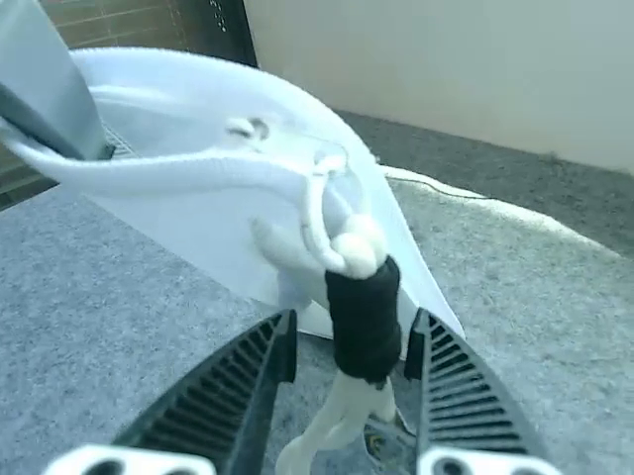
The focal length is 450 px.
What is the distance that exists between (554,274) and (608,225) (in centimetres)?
7.4

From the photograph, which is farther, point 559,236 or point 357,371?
point 559,236

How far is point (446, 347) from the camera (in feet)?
0.362

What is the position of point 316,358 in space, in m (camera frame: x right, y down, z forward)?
(-0.007, 0.075, 0.276)

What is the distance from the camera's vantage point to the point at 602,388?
231 millimetres

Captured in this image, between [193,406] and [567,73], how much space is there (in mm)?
411

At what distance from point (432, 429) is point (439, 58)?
0.455 meters

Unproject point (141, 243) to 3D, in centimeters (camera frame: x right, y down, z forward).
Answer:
(-17.2, 0.6, 41.3)

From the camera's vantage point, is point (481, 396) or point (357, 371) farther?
point (357, 371)

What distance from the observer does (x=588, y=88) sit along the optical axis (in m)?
0.375

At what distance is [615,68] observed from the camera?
13.87 inches

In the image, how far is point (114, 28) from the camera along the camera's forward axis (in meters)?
0.623

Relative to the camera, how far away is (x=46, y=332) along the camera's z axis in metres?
0.336

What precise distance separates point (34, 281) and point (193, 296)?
16.3 cm

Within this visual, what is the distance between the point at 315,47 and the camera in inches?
23.61

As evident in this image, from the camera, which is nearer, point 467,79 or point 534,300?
point 534,300

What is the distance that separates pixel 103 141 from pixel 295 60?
55.0cm

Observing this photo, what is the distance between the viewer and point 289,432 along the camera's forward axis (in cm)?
23.9

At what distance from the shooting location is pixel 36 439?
26.1 centimetres

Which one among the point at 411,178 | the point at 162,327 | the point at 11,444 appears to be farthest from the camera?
the point at 411,178

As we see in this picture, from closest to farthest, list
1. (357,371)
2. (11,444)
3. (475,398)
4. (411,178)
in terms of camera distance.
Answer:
1. (475,398)
2. (357,371)
3. (11,444)
4. (411,178)

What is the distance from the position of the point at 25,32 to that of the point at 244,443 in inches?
4.56

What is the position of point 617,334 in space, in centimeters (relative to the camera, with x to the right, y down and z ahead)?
(16.5, 5.6, 25.6)
